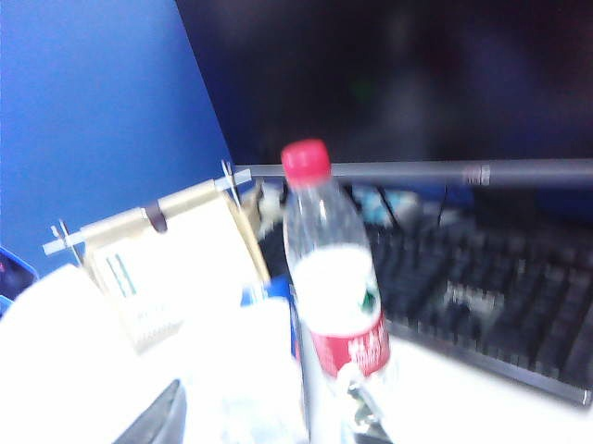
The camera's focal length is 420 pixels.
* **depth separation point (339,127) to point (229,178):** 0.09 m
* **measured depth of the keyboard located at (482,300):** 0.39 m
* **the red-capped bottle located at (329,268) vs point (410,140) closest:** the red-capped bottle located at (329,268)
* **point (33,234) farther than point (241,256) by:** 0.09 m
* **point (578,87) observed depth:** 0.30 m
